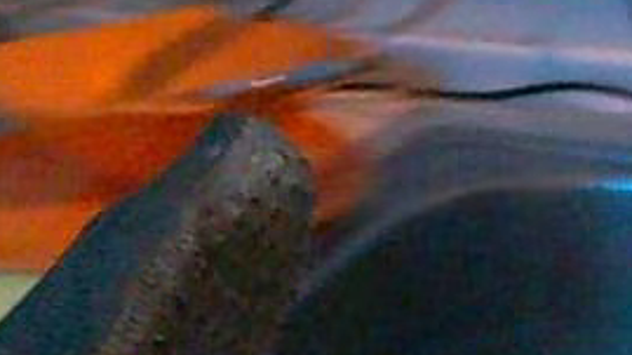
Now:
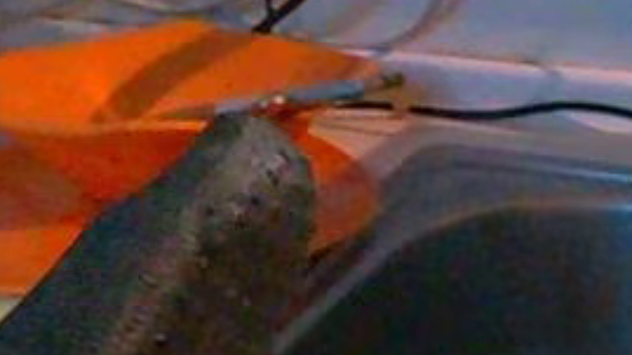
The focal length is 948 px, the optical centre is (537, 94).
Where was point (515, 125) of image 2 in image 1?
[512, 106]
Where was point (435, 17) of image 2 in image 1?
[434, 0]
